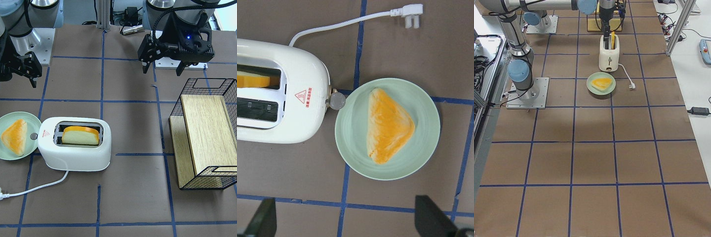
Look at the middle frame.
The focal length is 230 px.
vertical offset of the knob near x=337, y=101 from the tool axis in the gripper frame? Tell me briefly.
Looks like 2.5 inches up.
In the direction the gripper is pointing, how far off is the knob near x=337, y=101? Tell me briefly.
6.3 inches ahead.
